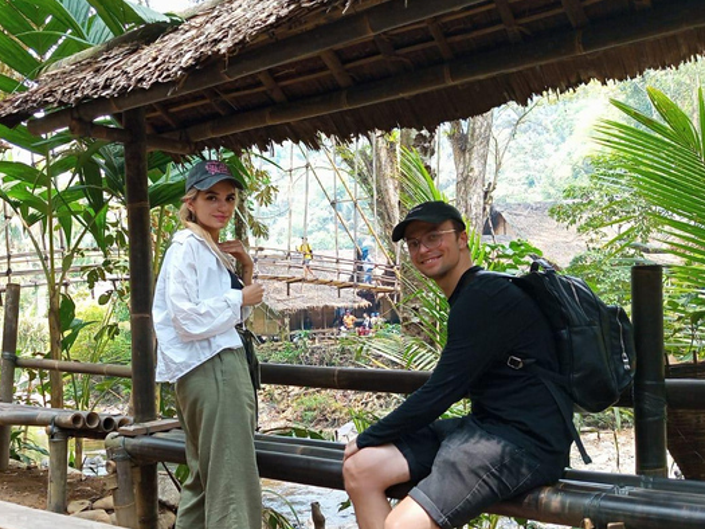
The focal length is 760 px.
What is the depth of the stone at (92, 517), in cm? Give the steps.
Opposite edges: (74, 515), (114, 521)
Actual size ≈ 21.7 cm
Apparent size = √((114 − 74)² + (521 − 515)²) = 40 px
Depth = focal length × actual size ÷ apparent size = 760 × 21.7 ÷ 40 = 412.3 cm
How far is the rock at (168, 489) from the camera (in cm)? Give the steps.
Opposite edges: (166, 473), (168, 507)
Actual size ≈ 20.5 cm
Apparent size = √((168 − 166)² + (507 − 473)²) = 34 px
Depth = focal length × actual size ÷ apparent size = 760 × 20.5 ÷ 34 = 458.2 cm
